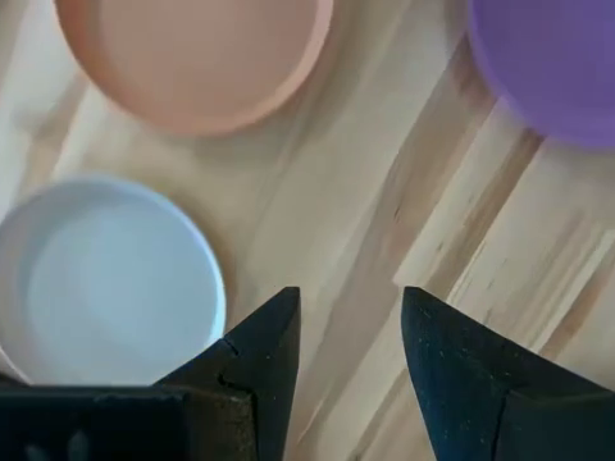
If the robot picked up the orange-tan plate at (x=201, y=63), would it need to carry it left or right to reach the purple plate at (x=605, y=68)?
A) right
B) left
A) right
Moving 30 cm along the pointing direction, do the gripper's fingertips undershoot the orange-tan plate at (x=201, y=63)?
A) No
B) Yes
A) No
